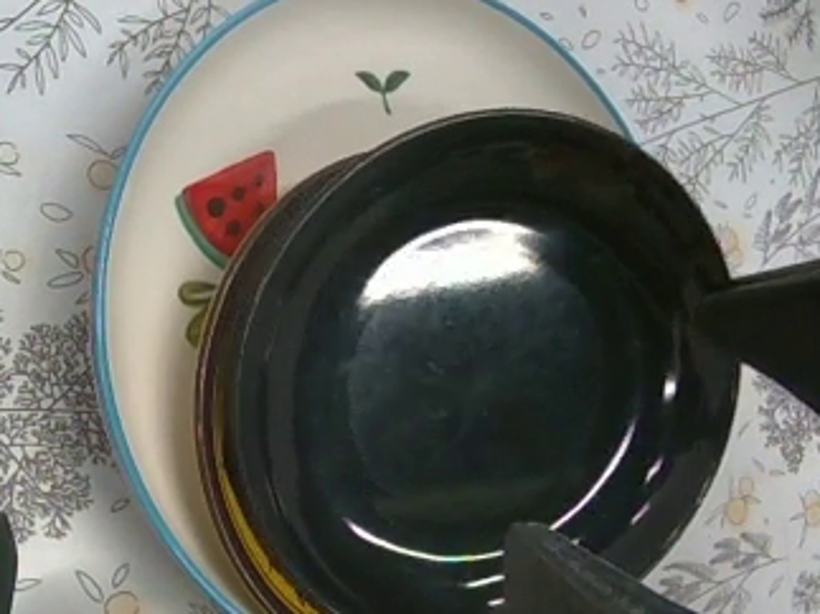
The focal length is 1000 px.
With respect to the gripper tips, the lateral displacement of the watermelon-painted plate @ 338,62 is 2.2 cm to the right.
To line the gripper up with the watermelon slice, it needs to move 1.2 cm to the left.
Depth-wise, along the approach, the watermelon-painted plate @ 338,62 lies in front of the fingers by 18.1 cm.
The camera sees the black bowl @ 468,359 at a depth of 27.4 cm.
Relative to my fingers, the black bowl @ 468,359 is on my right.
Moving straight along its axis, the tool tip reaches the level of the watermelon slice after 13.6 cm.
